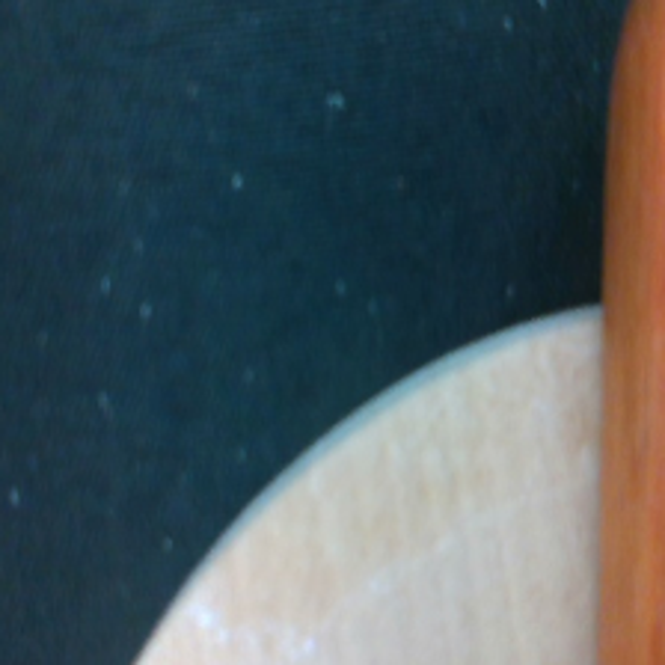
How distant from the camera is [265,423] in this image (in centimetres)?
6.8

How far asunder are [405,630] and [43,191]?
0.136 ft

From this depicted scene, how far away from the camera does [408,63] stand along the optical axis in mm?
67

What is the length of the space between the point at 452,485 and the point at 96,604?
0.035 m

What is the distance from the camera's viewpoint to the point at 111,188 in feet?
0.220

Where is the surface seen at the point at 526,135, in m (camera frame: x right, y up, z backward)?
(0.017, 0.012, -0.067)

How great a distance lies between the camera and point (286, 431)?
0.068 metres

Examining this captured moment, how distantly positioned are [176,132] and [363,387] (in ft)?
0.076

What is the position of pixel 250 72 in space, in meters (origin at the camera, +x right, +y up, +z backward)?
(-0.008, 0.016, -0.067)

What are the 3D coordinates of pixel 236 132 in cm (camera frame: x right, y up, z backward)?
(-1.0, 1.2, -6.7)

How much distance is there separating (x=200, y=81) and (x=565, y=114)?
0.109 feet

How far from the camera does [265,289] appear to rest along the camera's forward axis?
2.66 inches

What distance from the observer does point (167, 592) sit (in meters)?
0.069

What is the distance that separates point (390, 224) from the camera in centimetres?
6.7

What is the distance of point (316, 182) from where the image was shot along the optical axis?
2.64 inches

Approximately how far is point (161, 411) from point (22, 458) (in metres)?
0.013

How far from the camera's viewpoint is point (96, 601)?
2.71 inches

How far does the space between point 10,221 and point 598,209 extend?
2.11 inches
